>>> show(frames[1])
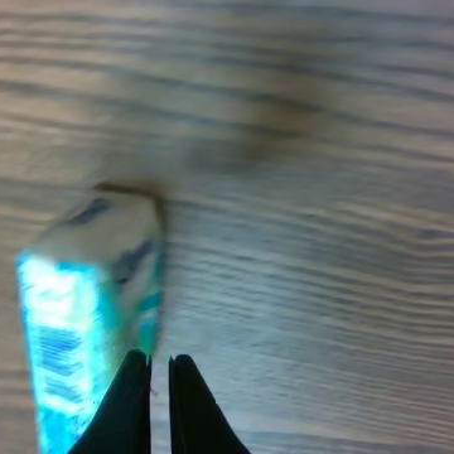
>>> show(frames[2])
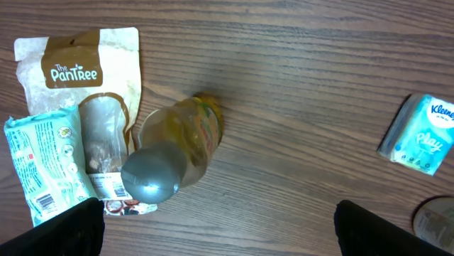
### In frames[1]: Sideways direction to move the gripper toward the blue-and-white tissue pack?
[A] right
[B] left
B

